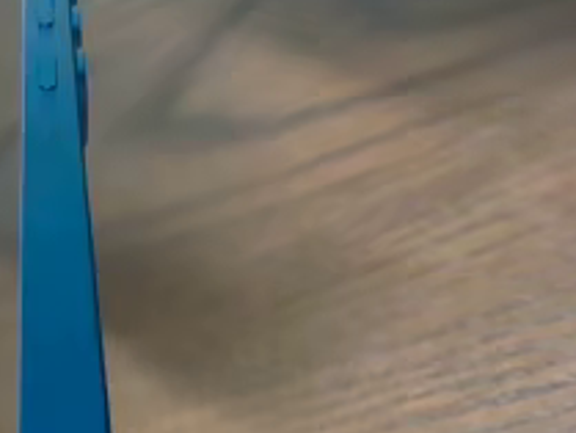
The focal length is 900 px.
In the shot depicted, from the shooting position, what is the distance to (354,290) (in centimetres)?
32.1

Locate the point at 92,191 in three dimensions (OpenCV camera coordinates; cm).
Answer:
(-8.1, -1.0, 36.6)

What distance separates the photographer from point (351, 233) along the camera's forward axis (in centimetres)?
32.4

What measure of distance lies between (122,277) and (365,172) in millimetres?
103

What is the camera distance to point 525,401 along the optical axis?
0.974ft

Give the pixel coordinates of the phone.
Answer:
(53,216)

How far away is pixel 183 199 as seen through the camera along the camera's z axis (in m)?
0.350

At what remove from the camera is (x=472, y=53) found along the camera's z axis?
0.319 meters

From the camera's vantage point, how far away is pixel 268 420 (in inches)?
12.77

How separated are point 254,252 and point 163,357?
54 mm

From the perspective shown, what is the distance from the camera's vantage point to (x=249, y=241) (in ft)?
1.107

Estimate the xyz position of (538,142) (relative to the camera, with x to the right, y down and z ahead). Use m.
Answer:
(0.074, -0.023, 0.308)

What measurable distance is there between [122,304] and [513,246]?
5.64 inches

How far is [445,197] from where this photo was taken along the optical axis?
1.035 feet
